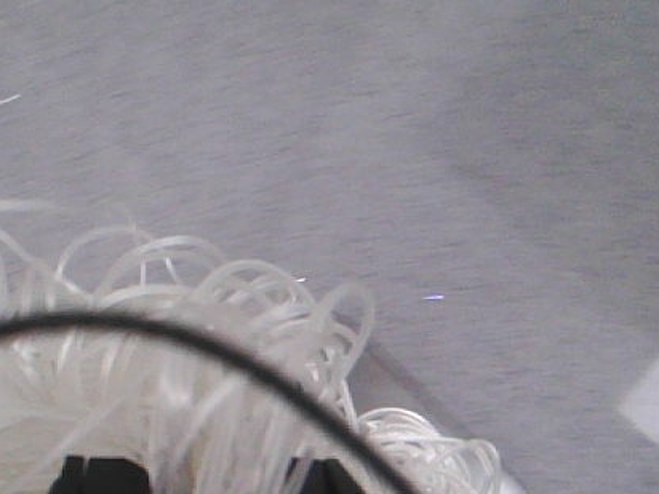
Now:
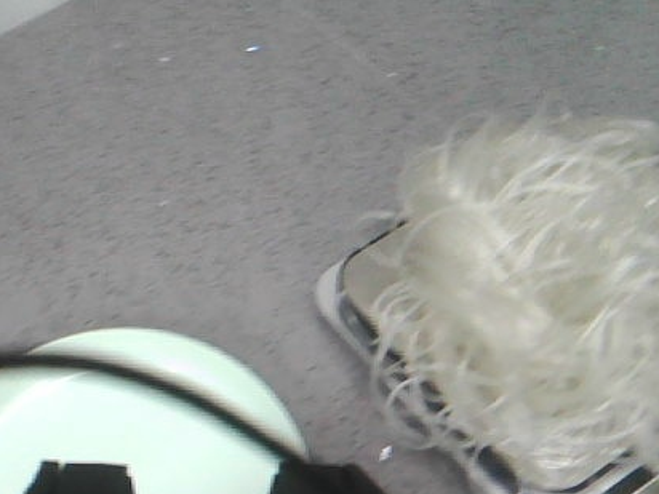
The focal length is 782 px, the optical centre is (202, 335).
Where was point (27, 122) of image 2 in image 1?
out of view
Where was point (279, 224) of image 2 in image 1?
hidden
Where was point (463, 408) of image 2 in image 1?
out of view
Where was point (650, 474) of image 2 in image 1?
out of view
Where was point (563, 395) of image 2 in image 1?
out of view
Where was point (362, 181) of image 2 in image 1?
hidden
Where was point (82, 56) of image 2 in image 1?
out of view
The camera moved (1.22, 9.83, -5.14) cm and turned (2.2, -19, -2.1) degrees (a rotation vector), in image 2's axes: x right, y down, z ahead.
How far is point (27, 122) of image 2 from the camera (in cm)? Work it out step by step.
Match in image 1: out of view, so can't triangulate
Estimated depth: about 50.7 cm
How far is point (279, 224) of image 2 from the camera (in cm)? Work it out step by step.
Match in image 1: hidden, so can't triangulate
Estimated depth: about 43.6 cm
